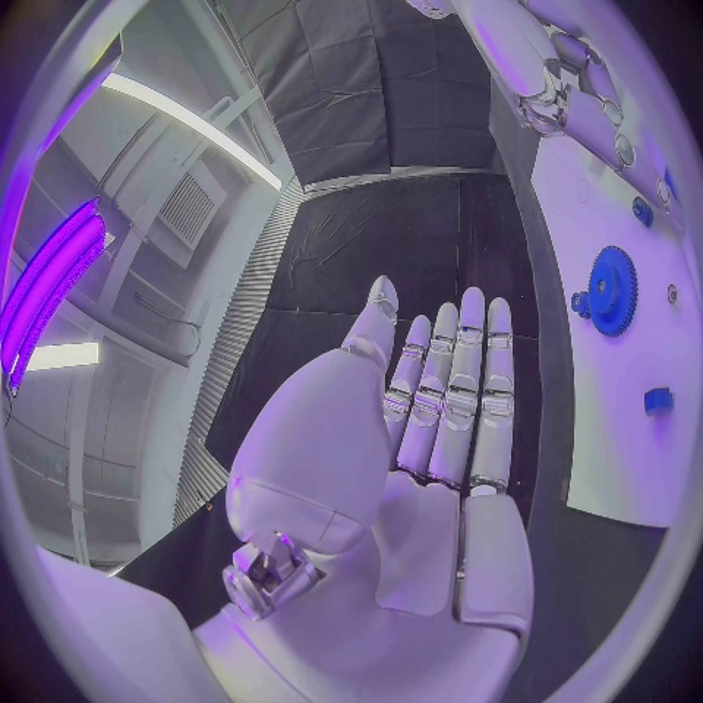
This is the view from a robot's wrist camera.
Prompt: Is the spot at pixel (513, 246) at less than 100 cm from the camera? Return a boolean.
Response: true

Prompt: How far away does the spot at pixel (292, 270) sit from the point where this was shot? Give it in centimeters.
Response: around 114.3 cm

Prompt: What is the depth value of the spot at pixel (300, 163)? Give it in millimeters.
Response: around 1094 mm

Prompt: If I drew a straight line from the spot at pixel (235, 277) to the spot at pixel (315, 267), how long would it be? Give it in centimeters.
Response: around 101.4 cm

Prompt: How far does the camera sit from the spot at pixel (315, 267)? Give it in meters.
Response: around 1.056 m

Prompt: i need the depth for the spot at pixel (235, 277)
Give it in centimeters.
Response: around 154.9 cm

